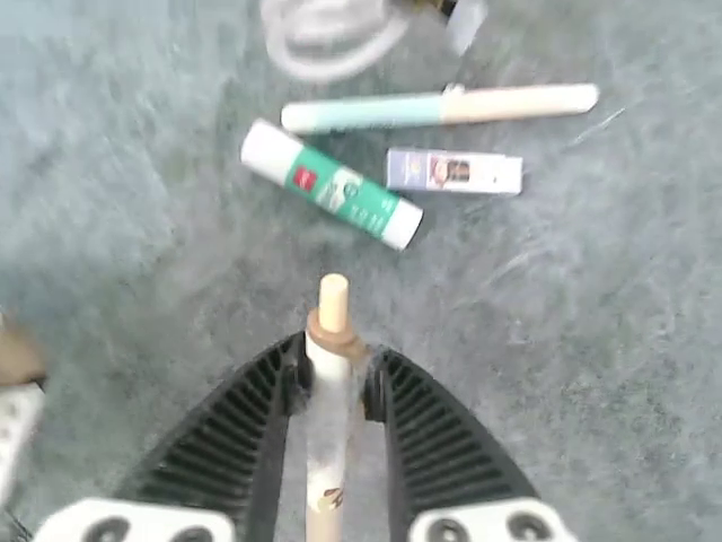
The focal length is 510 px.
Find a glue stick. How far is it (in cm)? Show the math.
Position in the image: (272, 153)
Endpoints: (245, 138), (414, 232)
Size in pixels = √((414 − 245)² + (232 − 138)²) = 193 px
Real size ≈ 8.3 cm
Distance = focal length × real size / size in pixels = 510 × 8.3 / 193 = 21.9 cm
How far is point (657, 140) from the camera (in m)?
0.242
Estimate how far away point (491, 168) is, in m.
0.226
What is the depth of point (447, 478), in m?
0.088
